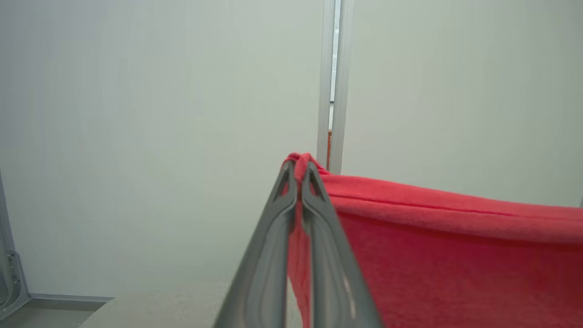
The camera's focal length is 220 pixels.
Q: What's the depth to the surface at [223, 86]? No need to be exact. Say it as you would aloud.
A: Sixty-two centimetres.
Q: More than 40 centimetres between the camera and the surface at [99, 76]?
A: Yes.
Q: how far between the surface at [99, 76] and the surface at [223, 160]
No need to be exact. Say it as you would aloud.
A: Forty-one centimetres.
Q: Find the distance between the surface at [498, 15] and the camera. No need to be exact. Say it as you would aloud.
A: Sixty-two centimetres.
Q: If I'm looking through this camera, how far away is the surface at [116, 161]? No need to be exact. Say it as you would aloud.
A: Sixty-four centimetres.
